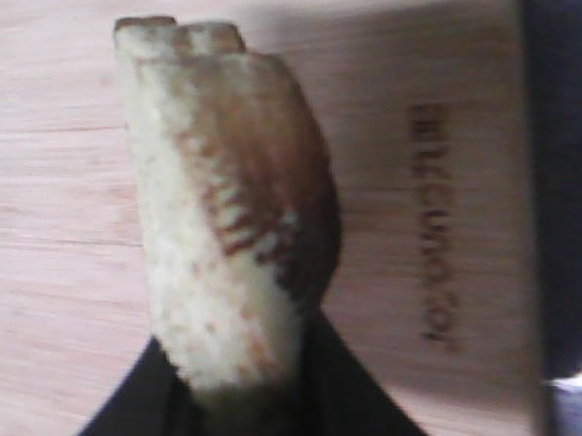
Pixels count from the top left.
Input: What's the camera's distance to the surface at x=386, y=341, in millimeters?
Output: The z-distance from the camera to the surface at x=386, y=341 is 221 millimeters.
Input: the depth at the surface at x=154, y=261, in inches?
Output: The surface at x=154, y=261 appears at a camera distance of 3.4 inches.
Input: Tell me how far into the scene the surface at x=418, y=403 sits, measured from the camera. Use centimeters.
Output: The distance between the lens and the surface at x=418, y=403 is 21.7 centimeters.
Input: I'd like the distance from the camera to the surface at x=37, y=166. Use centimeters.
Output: Seen from the camera, the surface at x=37, y=166 lies at a depth of 29.0 centimeters.
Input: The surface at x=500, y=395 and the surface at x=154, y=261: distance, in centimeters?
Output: The distance of the surface at x=500, y=395 from the surface at x=154, y=261 is about 14.7 centimeters.
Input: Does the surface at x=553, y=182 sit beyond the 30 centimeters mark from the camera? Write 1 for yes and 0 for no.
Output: 0
